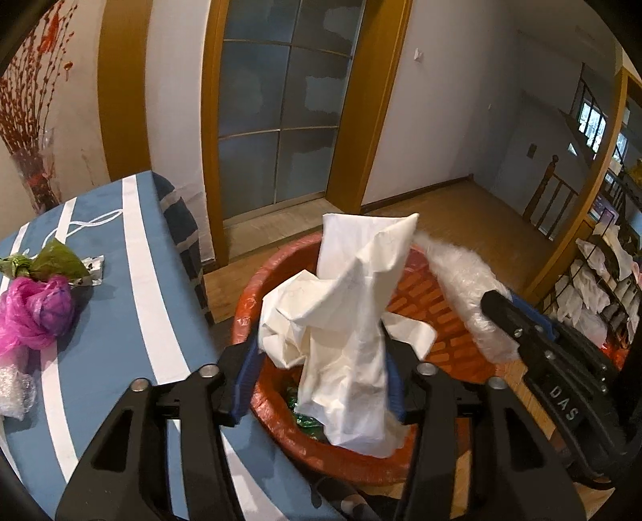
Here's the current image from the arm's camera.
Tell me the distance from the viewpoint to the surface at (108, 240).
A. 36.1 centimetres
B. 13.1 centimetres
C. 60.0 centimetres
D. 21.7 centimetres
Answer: D.
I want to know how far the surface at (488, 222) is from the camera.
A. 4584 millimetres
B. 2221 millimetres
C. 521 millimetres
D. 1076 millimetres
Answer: B.
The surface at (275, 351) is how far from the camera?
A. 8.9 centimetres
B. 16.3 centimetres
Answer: A.
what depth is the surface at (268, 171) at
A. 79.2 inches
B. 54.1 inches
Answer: B.
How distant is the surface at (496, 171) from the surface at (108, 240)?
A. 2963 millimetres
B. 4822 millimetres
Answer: B.
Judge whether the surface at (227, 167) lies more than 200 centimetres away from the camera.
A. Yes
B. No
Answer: B.
